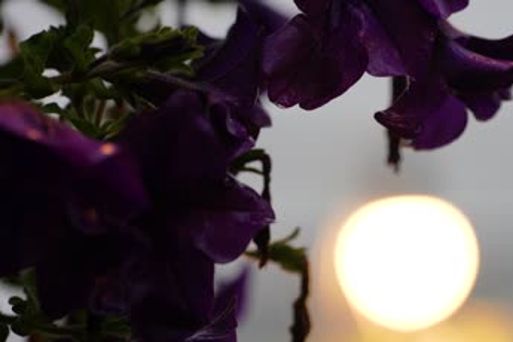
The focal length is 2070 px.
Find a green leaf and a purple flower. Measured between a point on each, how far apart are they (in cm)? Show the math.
Green leaf: at (37, 63), depth ≈ 56.6 cm
Purple flower: at (188, 210), depth ≈ 52.1 cm
Gap in the image plane ≈ 6.0 cm
Depth gap = 56.6 − 52.1 = 4.5 cm
Total distance = √(gap in the image plane² + depth gap²) = √(6.0² + 4.5²) = 7.5 cm
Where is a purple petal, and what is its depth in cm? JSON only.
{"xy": [183, 144], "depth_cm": 51.3}
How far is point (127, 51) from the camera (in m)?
0.56
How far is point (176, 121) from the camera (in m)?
0.52
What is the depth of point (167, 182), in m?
0.52
